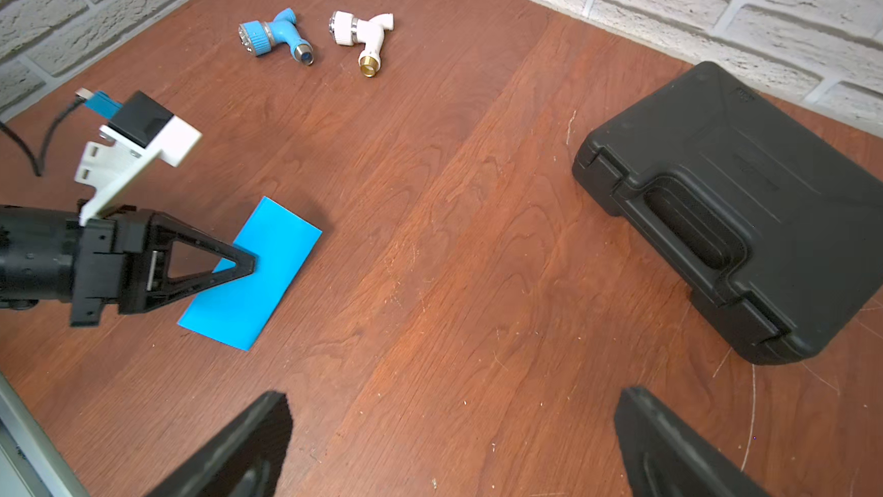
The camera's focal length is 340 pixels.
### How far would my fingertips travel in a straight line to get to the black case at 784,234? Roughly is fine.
13 in

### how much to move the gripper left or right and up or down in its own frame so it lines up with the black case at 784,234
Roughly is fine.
11 in to the right, 2 in down

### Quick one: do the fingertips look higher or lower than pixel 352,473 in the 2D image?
higher

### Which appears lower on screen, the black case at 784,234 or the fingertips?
the fingertips

